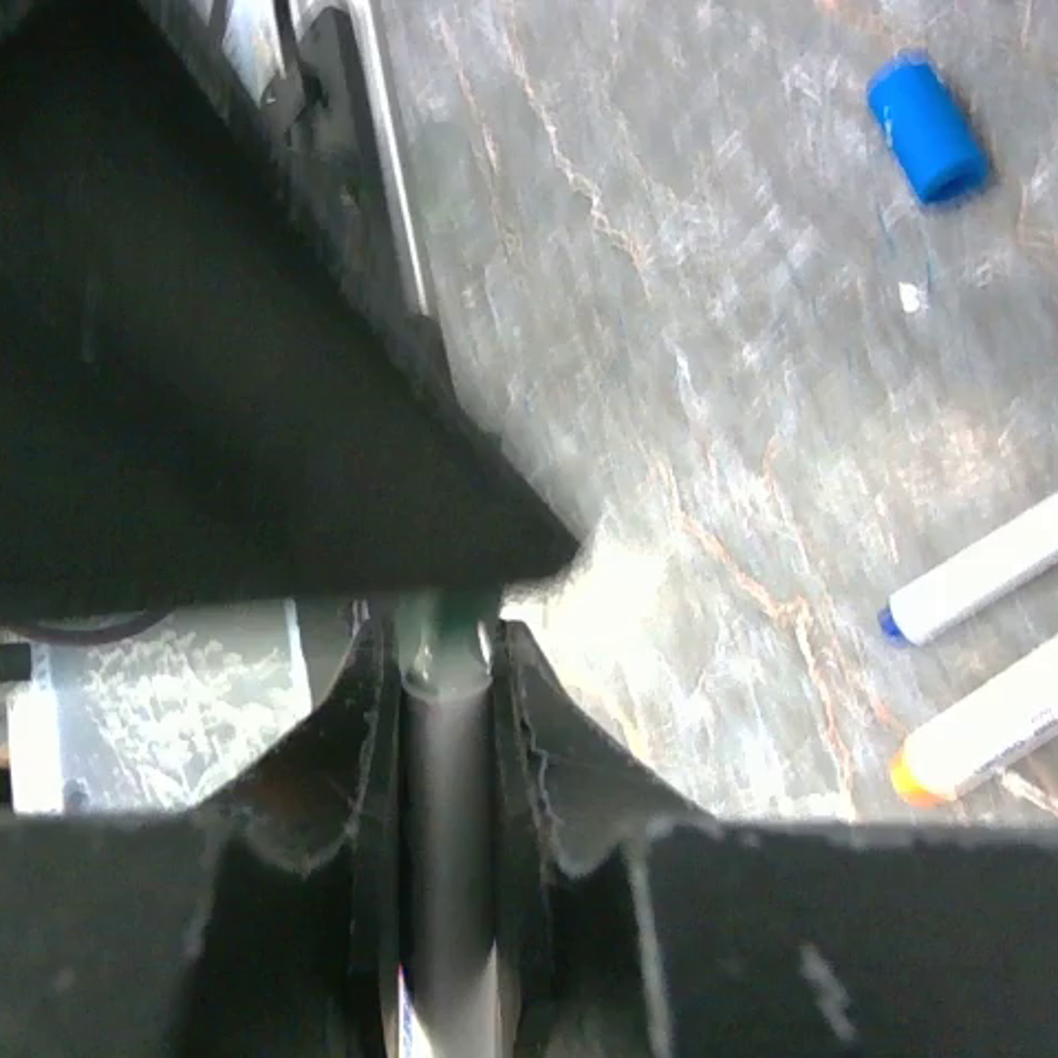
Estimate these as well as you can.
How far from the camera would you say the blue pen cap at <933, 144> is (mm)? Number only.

203

